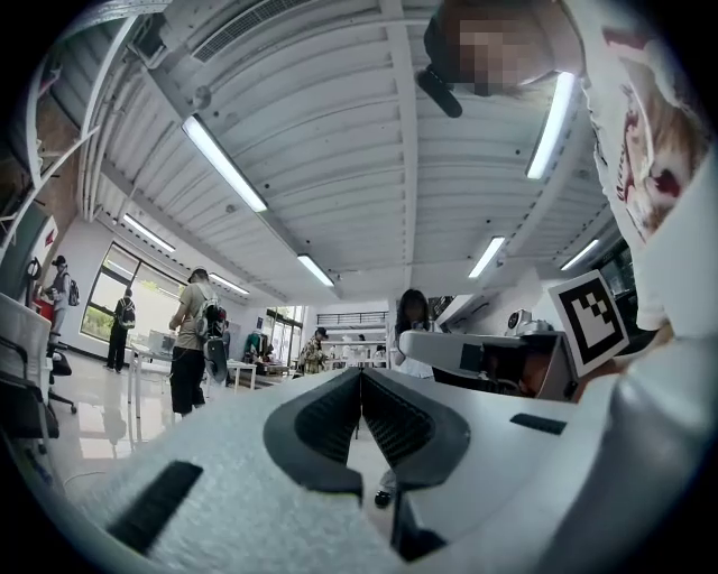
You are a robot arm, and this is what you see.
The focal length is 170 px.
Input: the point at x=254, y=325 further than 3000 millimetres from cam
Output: Yes.
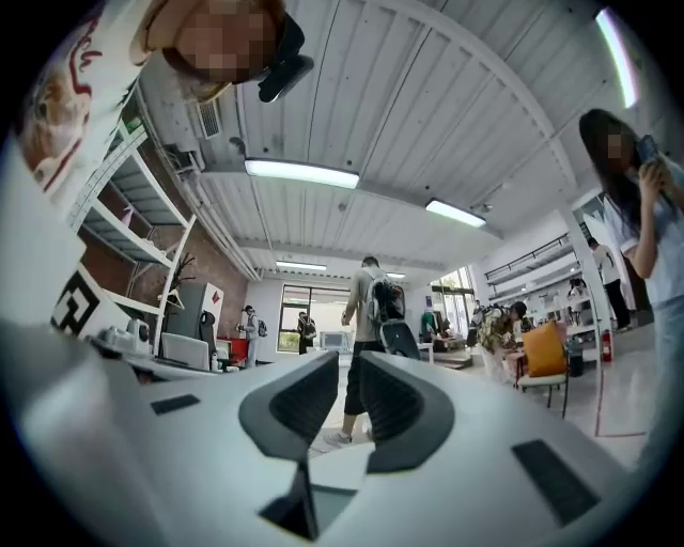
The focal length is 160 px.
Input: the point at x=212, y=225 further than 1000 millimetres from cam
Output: Yes.
